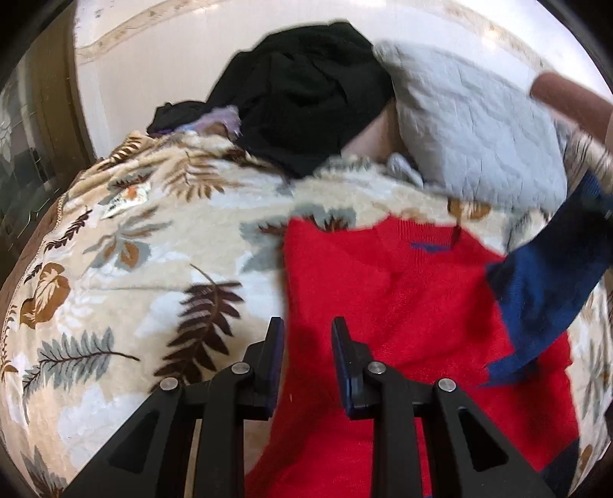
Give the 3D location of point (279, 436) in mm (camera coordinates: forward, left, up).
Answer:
(132, 19, -121)

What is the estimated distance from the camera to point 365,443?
12.0 centimetres

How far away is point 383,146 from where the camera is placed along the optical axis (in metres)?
0.436

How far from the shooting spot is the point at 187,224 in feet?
0.932

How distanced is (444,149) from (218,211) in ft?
1.193

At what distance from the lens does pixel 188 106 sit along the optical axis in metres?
0.569

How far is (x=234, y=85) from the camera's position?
47.5cm

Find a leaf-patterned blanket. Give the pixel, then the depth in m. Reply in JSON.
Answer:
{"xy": [134, 245], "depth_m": 0.255}

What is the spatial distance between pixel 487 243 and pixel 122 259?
20.75 inches

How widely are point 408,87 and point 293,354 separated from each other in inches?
18.22

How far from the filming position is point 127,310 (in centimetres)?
19.1

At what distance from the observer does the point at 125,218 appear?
0.288 metres

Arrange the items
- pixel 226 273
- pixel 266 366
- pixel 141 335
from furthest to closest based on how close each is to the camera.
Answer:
1. pixel 226 273
2. pixel 141 335
3. pixel 266 366

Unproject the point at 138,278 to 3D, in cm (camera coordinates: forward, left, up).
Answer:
(21.9, 19.0, -1.7)

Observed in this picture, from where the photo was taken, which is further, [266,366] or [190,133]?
[190,133]

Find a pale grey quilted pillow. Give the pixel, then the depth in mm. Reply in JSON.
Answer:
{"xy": [471, 126], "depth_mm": 295}

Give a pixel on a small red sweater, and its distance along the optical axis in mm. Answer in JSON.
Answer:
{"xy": [402, 307], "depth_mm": 193}

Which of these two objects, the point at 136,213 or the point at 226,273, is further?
the point at 136,213

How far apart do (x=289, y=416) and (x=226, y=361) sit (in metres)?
0.068

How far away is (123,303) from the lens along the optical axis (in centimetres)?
19.6
